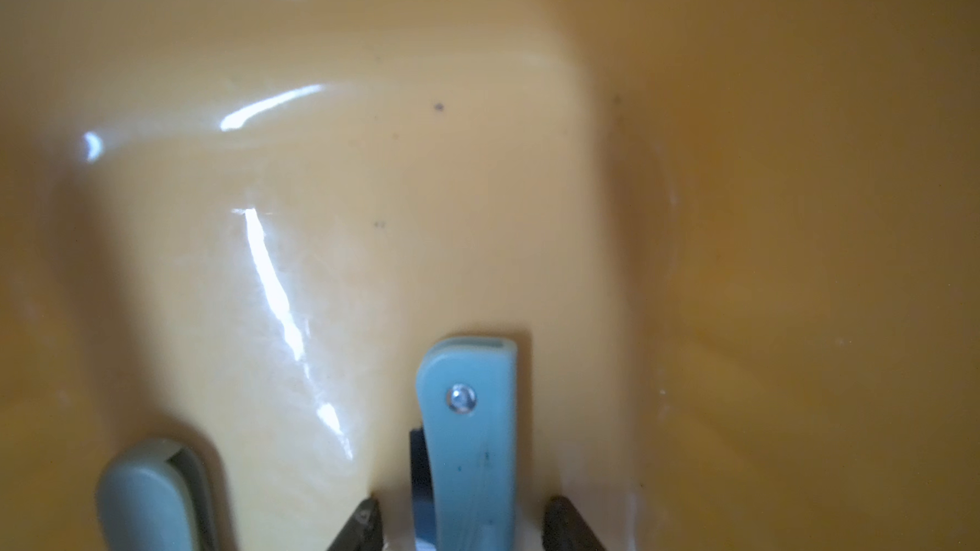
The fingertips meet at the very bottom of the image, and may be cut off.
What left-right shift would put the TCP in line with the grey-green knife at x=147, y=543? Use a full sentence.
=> Centering the tool tip on the grey-green knife at x=147, y=543 calls for a sideways translation of 7.4 centimeters left.
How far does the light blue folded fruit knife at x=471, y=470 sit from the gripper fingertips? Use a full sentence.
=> The gap from the gripper tips to the light blue folded fruit knife at x=471, y=470 is around 2.3 centimeters.
